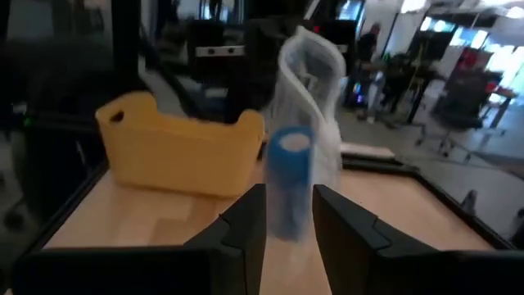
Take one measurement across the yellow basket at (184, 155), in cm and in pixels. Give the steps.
Physical size ≈ 24.5 cm
Edges: (101, 133), (257, 154)
Apparent size = √((257 - 101)² + (154 - 133)²) = 157 px
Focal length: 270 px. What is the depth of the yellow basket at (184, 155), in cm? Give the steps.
Depth = focal length · physical size / apparent size = 270 · 24.5 / 157 = 42.1 cm
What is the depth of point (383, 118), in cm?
443.0
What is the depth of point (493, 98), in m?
3.794
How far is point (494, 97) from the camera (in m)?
3.779
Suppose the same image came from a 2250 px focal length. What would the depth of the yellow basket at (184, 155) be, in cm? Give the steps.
Depth = focal length · physical size / apparent size = 2250 · 24.5 / 157 = 351.1 cm
